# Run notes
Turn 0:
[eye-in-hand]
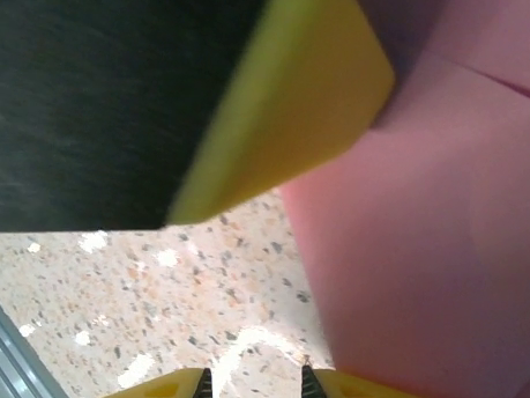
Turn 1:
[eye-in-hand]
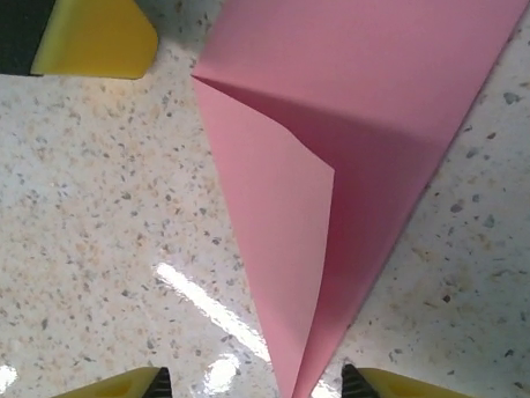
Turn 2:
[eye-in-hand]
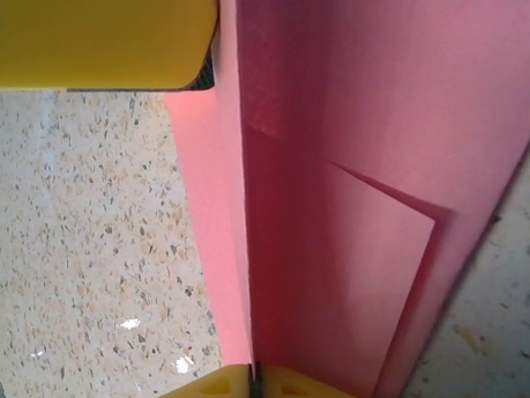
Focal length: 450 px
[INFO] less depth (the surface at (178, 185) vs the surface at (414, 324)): the surface at (414, 324)
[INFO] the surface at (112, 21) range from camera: 6.1 centimetres
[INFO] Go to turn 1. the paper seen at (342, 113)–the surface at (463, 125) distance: 3.7 centimetres
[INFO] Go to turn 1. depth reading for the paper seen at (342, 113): 15.2 centimetres
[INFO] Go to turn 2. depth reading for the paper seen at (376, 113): 7.9 centimetres
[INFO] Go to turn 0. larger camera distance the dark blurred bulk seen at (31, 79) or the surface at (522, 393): the surface at (522, 393)
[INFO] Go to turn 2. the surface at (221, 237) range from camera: 10.8 centimetres
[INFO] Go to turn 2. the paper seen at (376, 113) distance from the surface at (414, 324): 3.6 centimetres
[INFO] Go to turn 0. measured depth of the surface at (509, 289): 7.3 centimetres
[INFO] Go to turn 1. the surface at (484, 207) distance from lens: 13.4 centimetres
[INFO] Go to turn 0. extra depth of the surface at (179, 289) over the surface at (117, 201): 7.8 centimetres
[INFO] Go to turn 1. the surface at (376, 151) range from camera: 14.7 centimetres
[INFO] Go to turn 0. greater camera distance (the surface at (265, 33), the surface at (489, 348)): the surface at (489, 348)
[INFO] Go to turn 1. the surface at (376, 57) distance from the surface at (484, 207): 5.8 centimetres
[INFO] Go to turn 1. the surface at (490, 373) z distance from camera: 13.0 centimetres
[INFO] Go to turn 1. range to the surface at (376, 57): 14.9 centimetres
